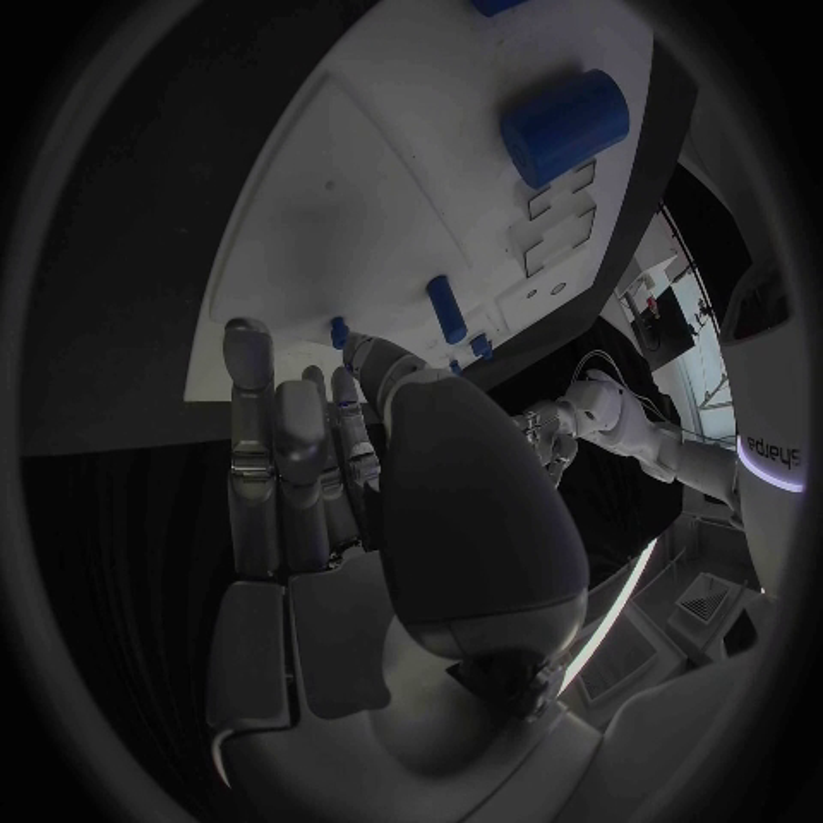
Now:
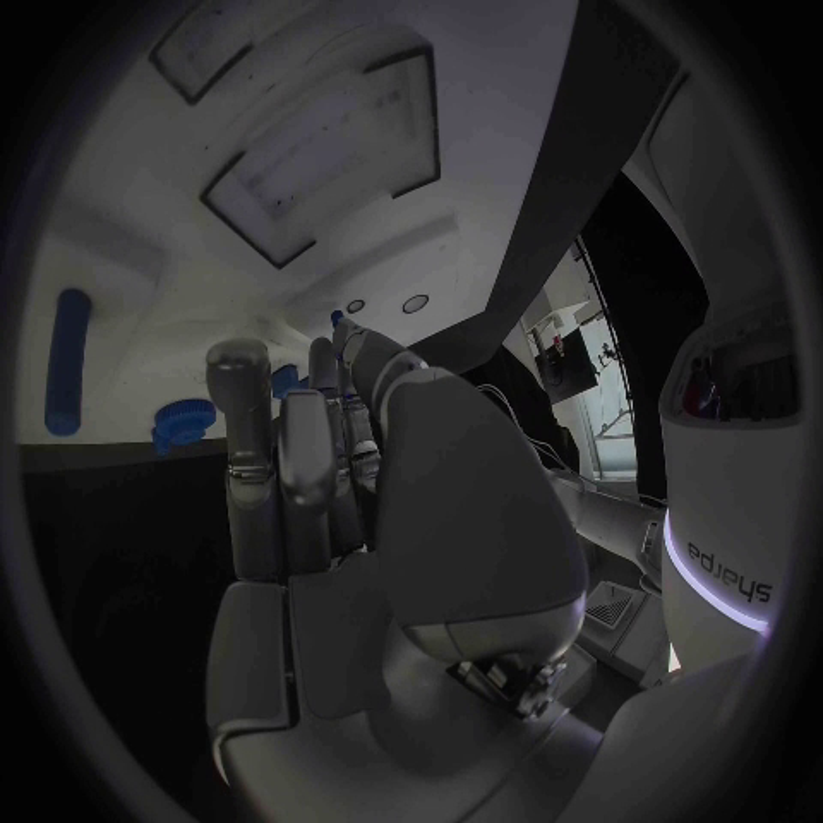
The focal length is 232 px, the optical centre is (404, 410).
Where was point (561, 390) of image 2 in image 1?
[660, 354]
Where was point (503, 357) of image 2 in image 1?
[600, 327]
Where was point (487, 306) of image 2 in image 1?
[594, 281]
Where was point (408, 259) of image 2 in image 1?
[561, 267]
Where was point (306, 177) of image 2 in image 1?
[547, 246]
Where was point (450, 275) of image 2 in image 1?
[576, 271]
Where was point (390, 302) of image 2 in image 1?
[545, 291]
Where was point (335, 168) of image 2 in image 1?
[556, 242]
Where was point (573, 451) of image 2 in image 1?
[675, 419]
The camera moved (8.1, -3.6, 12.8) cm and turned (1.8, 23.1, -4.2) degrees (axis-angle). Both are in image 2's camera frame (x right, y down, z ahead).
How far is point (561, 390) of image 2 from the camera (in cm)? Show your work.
In image 1: (660, 354)
Lens distortion: too large to triangulate
Estimated depth ≈ 155.5 cm
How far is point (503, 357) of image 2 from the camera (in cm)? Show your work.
In image 1: (600, 327)
Lens distortion: too large to triangulate
Estimated depth ≈ 139.9 cm
